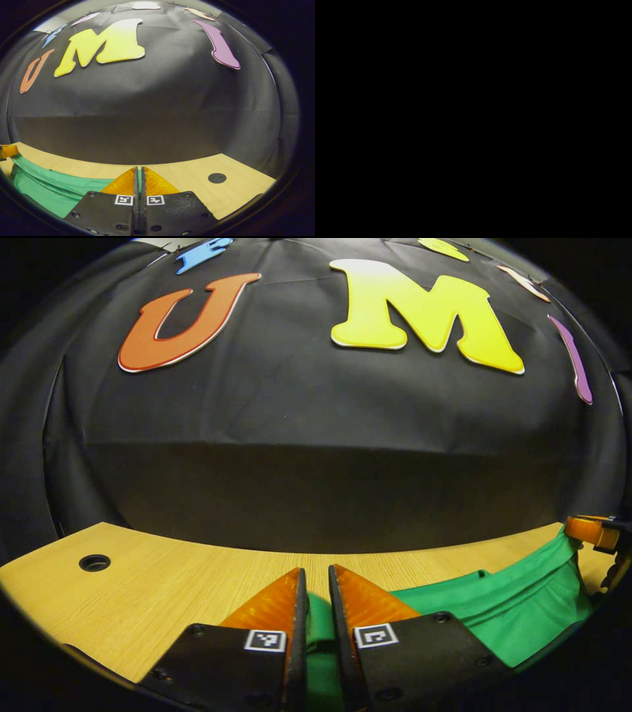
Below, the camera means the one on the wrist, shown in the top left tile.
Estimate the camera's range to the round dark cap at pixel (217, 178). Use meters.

0.209

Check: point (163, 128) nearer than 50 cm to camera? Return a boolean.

true

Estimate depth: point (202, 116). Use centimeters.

28.0

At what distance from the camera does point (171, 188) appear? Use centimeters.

7.8

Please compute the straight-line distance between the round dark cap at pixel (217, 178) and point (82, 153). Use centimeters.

41.7

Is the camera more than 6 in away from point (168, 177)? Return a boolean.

true

